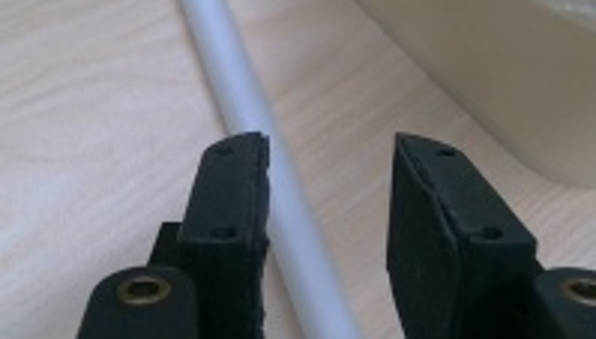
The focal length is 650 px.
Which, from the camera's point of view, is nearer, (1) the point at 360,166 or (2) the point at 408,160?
(2) the point at 408,160

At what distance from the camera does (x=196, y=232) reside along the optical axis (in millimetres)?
79

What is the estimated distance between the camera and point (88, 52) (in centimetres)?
18.3

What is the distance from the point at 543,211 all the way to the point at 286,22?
0.092 metres

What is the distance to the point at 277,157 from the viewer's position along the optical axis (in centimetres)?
17.1

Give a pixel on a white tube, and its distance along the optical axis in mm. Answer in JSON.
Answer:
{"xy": [286, 235], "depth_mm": 161}

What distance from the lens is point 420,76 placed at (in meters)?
0.195

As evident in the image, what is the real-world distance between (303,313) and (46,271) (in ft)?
0.204

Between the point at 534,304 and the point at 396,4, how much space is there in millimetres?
127

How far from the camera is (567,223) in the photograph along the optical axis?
178 millimetres

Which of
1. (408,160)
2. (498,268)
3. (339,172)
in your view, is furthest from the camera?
(339,172)

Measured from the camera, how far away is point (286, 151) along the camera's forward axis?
6.87 inches

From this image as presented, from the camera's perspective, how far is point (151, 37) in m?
0.189

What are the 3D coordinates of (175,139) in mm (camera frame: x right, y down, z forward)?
(-33, -8, 174)

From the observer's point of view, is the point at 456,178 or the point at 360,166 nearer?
the point at 456,178

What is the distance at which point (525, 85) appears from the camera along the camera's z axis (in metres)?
0.162

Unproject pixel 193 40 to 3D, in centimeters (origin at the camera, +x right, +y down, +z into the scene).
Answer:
(-3.1, -3.8, 19.0)
